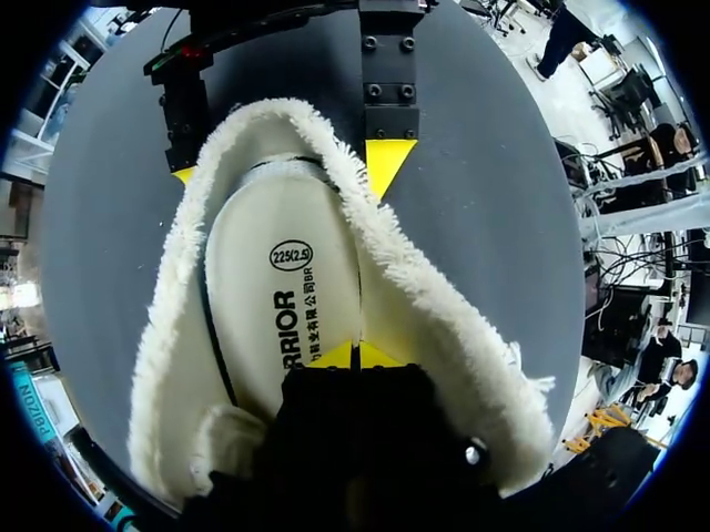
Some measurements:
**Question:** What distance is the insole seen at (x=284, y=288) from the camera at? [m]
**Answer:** approx. 0.087 meters

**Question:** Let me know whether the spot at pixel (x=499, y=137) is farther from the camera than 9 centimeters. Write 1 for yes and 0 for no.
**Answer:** 1

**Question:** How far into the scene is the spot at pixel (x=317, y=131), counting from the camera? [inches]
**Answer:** approx. 3.0 inches

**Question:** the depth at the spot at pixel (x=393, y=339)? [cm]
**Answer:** approx. 8.7 centimeters

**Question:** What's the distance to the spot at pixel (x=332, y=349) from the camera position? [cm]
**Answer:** approx. 9.4 centimeters

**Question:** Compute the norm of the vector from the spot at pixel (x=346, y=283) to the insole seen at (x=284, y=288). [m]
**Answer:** approx. 0.025 meters

